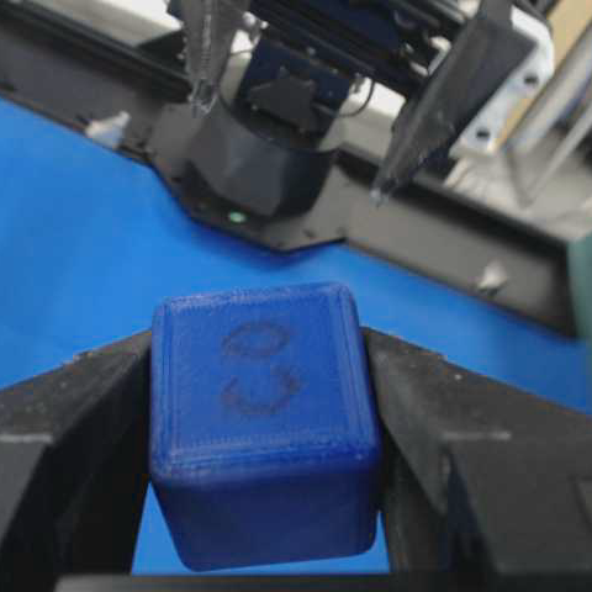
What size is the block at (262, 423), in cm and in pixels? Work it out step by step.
Actual span ≈ 4.6 cm
Endpoints: (249, 289), (277, 564)
Span in the image = √((277 − 249)² + (564 − 289)²) = 276 px
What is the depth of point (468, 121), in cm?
28.1
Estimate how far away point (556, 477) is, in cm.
8.0
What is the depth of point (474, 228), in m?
0.868
